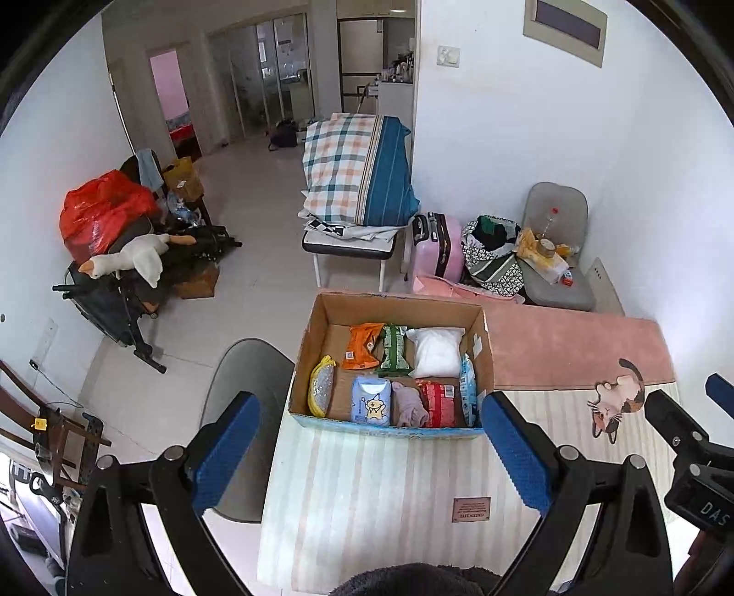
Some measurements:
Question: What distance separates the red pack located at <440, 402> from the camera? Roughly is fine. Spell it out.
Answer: Four hundred sixty-one millimetres.

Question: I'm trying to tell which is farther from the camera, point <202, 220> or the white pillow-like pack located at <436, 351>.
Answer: Point <202, 220>.

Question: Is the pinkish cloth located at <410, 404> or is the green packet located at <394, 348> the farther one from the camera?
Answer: The green packet.

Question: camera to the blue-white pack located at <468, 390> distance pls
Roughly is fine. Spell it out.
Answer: Four hundred seventy-one millimetres.

